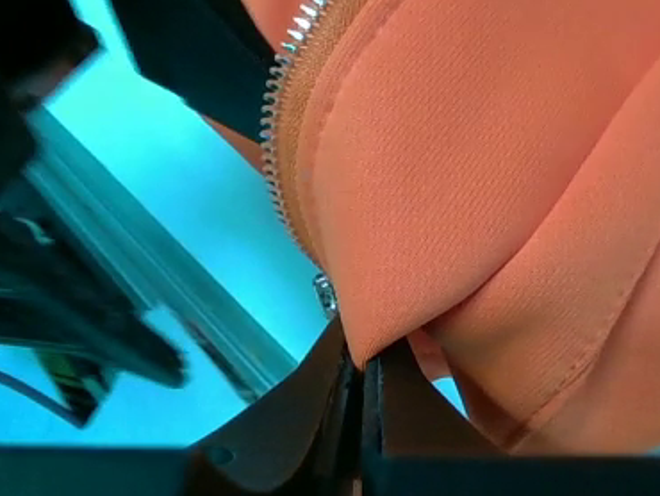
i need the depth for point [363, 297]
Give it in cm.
11.6
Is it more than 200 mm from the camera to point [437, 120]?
No.
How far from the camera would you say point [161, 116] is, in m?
0.461
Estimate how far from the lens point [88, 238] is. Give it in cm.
51.5
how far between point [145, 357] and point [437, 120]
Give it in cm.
8.8
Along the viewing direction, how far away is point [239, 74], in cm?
18.3
